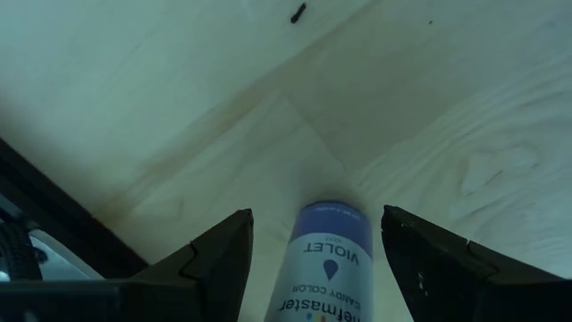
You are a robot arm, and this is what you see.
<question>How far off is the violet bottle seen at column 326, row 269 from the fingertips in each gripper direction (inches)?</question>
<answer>0.1 to the right, 0.4 down, 0.7 back</answer>
